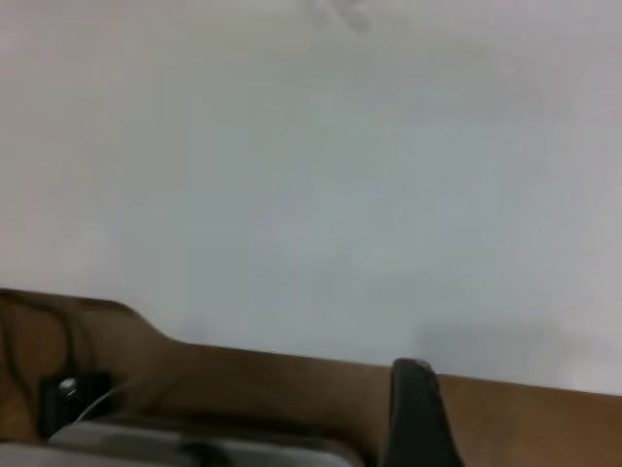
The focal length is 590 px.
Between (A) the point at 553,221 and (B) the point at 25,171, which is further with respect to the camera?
(B) the point at 25,171

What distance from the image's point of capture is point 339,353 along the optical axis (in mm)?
425

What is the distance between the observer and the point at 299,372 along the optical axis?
0.430 metres

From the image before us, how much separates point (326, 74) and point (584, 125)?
187 millimetres

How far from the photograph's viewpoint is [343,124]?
439 mm

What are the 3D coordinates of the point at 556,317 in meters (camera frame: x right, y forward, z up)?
(0.172, 0.410, -0.054)

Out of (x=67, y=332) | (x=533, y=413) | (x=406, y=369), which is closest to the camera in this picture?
(x=406, y=369)

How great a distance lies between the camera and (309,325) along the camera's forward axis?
0.430 m

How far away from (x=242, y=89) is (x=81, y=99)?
0.127 metres

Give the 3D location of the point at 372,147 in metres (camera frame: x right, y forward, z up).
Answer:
(0.049, 0.435, 0.067)

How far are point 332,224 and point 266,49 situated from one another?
0.143 meters

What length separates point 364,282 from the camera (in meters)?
0.428

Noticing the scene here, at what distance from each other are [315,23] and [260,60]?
0.049 m

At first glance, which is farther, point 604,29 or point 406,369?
point 604,29

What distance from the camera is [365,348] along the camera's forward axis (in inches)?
16.68

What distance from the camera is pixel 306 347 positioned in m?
0.429

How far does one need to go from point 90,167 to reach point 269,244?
153 mm

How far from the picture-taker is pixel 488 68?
0.429 metres

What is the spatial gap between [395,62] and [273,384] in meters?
0.253

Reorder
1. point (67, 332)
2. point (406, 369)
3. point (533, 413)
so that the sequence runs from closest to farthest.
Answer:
1. point (406, 369)
2. point (533, 413)
3. point (67, 332)

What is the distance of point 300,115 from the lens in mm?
444

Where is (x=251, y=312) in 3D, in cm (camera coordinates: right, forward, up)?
(-4.0, 43.6, -5.4)

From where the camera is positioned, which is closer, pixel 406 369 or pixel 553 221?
pixel 406 369
